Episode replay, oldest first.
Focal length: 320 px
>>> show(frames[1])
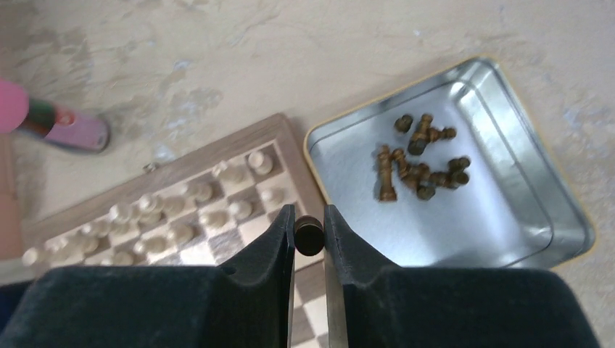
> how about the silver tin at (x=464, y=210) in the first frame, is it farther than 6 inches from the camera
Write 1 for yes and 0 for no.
1
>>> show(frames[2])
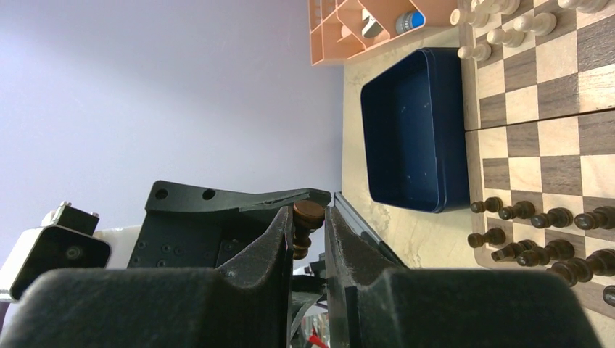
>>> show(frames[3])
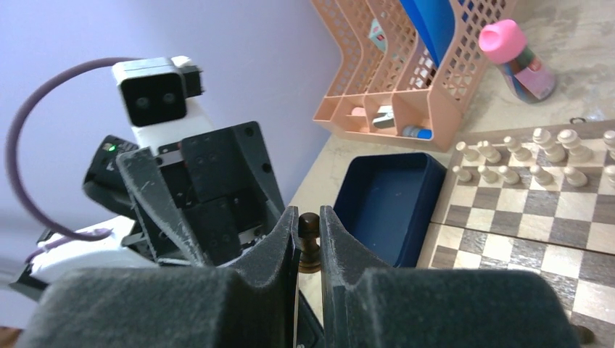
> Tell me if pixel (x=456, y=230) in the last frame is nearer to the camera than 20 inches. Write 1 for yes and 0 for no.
1
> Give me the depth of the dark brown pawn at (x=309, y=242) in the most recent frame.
Approximately 5.0 inches.
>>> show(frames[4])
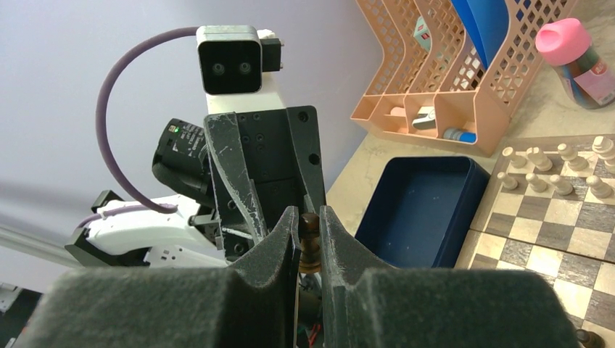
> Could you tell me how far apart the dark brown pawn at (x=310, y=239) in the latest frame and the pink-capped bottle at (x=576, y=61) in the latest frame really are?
Approximately 15.7 inches.
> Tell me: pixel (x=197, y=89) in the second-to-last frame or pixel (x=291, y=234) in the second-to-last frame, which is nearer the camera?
Pixel (x=291, y=234) in the second-to-last frame.
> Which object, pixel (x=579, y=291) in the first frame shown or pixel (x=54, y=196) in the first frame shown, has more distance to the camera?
Pixel (x=54, y=196) in the first frame shown.
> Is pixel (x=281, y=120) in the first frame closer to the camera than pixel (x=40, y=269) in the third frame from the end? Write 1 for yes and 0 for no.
0
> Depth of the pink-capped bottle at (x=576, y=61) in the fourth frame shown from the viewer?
Approximately 13.6 inches.
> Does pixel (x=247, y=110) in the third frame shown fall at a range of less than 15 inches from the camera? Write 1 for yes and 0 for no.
0
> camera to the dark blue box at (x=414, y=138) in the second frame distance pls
Approximately 18.4 inches.
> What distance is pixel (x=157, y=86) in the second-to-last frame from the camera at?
Approximately 8.6 inches.
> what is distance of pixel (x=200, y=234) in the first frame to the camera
Approximately 11.6 inches.
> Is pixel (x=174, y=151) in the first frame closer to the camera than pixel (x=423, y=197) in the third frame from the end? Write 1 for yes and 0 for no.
1
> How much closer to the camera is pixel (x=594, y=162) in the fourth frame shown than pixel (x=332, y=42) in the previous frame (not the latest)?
17.4 inches.
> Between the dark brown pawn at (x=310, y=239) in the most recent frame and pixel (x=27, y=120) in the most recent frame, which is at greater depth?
Pixel (x=27, y=120) in the most recent frame.
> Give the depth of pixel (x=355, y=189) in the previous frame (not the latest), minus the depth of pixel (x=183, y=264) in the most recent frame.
3.8 inches.
